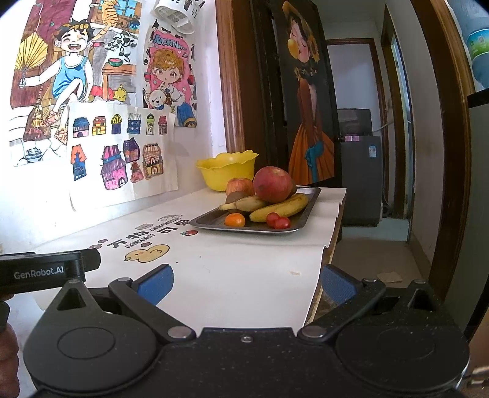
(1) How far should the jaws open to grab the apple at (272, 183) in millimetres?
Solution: 68 mm
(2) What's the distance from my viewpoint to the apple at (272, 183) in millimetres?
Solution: 382 mm
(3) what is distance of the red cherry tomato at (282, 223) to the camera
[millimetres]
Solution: 344 mm
